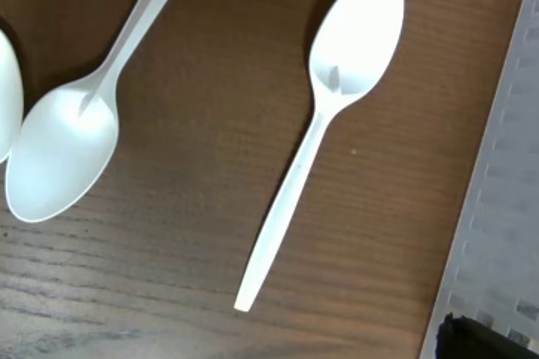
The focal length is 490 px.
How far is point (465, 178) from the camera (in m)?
0.252
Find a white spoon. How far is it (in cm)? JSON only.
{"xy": [359, 32], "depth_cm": 21.8}
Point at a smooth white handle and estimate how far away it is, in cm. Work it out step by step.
Pixel: (294, 185)
Edges: (239, 310), (322, 114)
Size in the image = √((322 − 239)² + (310 − 114)²) = 213 px
True size ≈ 10.3 cm
Distance = focal length × true size ÷ size in the image = 490 × 10.3 ÷ 213 = 23.7 cm
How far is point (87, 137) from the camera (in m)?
0.201
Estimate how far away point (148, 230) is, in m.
0.221
